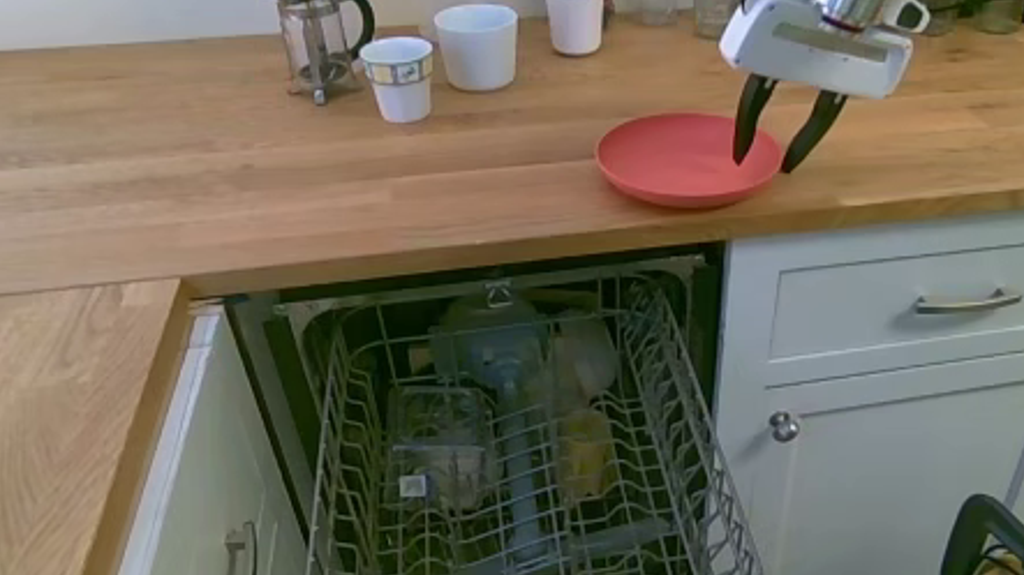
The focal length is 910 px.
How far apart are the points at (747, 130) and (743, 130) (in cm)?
0.6
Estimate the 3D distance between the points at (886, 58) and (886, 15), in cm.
6.9
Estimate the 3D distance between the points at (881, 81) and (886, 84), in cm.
0.7
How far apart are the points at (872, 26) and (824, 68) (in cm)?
5.8
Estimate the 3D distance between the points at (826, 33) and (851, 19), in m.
0.027
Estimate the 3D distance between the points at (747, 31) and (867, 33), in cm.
12.9
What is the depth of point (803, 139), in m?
0.958
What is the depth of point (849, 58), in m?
0.889
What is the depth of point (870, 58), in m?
0.897
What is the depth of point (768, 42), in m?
0.846
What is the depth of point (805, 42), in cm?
86.0
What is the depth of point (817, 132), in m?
0.944
